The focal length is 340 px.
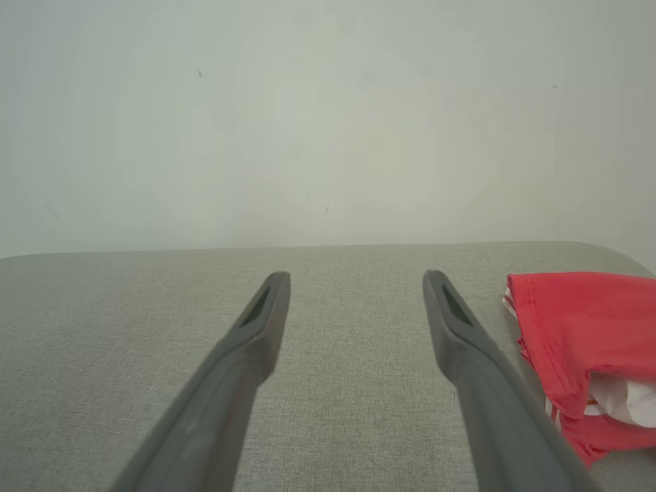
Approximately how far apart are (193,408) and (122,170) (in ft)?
2.321

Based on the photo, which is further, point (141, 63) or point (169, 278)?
point (141, 63)

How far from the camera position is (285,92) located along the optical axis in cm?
55.0

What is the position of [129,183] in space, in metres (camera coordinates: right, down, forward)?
(-0.367, -0.117, 0.666)

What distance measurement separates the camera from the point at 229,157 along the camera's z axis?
2.008 ft

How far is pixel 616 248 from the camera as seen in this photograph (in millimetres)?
564

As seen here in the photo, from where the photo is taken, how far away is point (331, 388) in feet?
0.848

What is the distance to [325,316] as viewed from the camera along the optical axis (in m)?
0.333

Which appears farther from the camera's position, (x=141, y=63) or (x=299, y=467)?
(x=141, y=63)

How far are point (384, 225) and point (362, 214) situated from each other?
0.150ft

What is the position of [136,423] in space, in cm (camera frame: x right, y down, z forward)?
(-13.7, 12.8, 25.6)

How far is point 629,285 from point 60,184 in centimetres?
89.5

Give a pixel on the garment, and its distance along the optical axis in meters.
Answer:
(647, 342), 0.195 meters

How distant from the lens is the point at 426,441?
21.4 cm

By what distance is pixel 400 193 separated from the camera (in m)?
0.590

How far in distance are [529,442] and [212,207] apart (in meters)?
0.663

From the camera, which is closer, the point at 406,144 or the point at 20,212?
the point at 406,144

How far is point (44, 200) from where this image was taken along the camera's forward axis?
713mm
